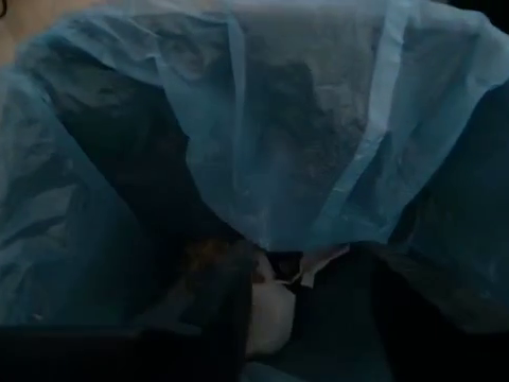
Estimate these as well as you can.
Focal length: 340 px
**Question:** the 3d offset from hand to the sky-blue bag near (143, 159) in hand frame
(in cm) Reply in plain English.
**Answer:** Head 7.3 centimetres to the left, 1.4 centimetres up and 6.1 centimetres forward.

